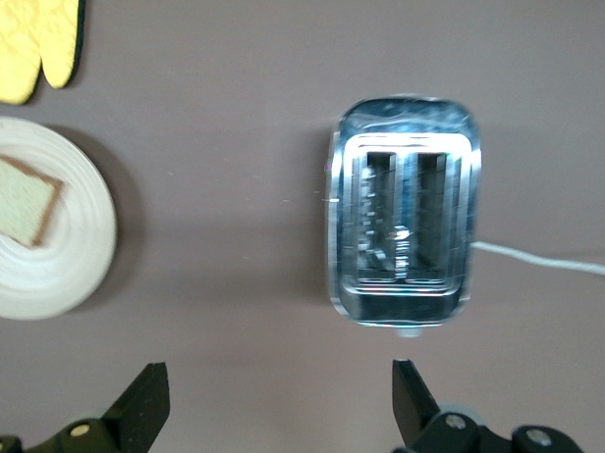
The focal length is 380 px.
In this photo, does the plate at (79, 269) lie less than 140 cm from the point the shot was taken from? yes
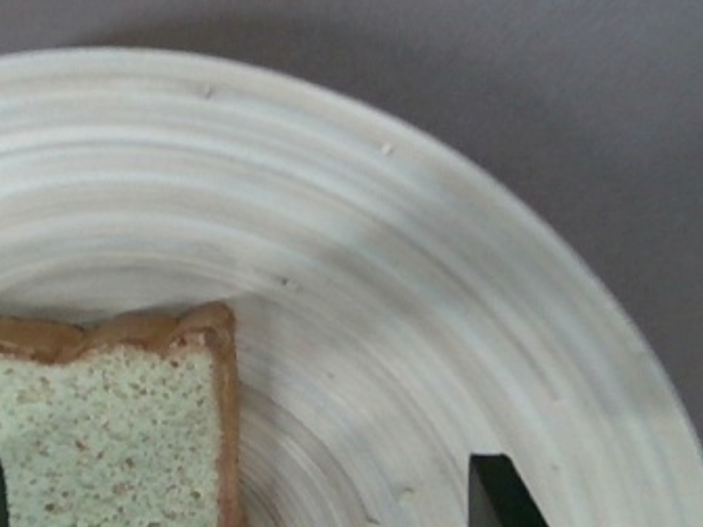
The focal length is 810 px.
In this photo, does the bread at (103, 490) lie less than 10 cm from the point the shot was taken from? no
